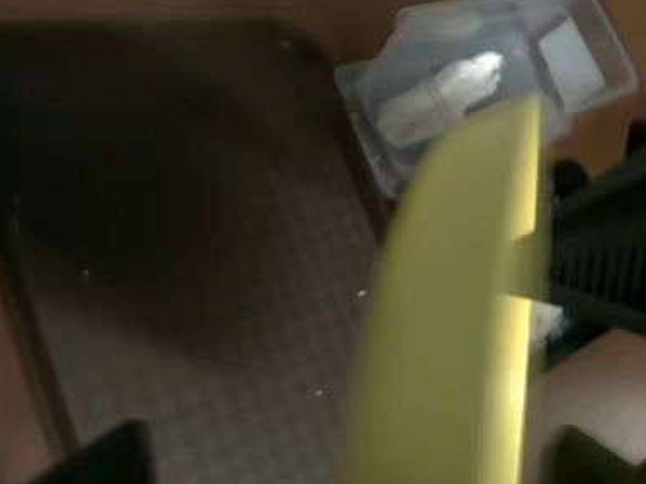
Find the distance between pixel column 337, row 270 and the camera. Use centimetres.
46.7 cm
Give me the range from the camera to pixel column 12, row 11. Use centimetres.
41.1 cm
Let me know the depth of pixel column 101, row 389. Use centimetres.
35.9 cm
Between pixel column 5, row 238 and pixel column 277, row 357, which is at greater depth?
Pixel column 277, row 357
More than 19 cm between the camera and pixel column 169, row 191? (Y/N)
Y
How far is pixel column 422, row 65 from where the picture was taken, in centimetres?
57.8 cm
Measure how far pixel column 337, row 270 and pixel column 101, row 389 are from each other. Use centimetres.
20.2 cm
